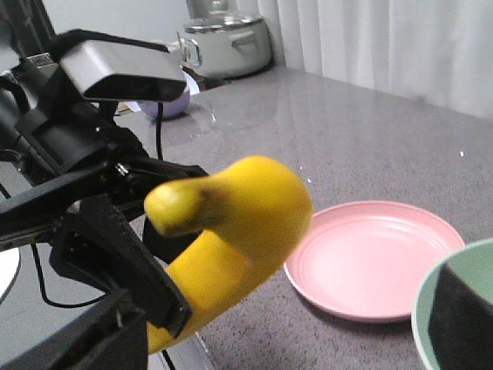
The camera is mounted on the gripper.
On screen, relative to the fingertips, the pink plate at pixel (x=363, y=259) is higher.
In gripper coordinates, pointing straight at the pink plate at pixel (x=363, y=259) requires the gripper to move down.
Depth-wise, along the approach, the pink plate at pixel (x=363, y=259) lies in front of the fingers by 0.35 m.
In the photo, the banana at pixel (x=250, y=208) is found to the left of the gripper.
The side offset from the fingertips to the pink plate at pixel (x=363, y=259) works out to 0.10 m to the right.
